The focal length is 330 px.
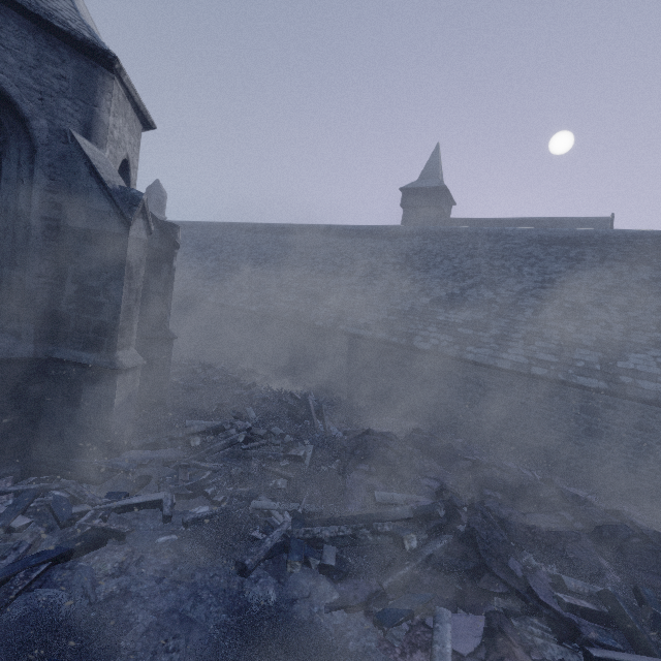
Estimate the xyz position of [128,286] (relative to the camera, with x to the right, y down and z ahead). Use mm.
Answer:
(-3627, -789, 5938)

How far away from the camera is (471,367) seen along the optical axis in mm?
11516

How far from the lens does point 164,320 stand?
30.2 ft

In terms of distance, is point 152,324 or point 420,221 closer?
point 152,324

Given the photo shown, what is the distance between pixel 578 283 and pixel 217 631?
14913 mm

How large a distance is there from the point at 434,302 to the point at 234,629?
1247cm

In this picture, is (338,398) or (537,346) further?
(338,398)

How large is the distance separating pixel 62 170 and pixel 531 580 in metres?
9.89

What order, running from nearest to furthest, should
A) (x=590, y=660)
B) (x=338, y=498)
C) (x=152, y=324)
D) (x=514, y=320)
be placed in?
1. (x=590, y=660)
2. (x=338, y=498)
3. (x=152, y=324)
4. (x=514, y=320)

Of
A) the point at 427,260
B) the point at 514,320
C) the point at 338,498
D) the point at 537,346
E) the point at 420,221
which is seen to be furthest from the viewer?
the point at 420,221

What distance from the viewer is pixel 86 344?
5.96m

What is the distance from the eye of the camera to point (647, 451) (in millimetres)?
9070

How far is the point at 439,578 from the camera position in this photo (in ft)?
16.2

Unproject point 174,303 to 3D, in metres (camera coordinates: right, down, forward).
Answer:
(-9.94, -1.74, 21.00)

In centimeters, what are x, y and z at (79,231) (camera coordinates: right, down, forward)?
(-443, -174, 582)

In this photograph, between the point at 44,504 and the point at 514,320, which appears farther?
the point at 514,320

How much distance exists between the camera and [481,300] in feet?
43.8

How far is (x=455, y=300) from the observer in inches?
540

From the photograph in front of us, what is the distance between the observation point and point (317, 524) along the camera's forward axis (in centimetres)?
572

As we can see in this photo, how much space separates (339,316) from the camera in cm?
1490

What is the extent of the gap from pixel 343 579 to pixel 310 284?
46.3ft

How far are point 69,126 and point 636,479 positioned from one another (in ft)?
50.6

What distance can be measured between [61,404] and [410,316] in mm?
11417
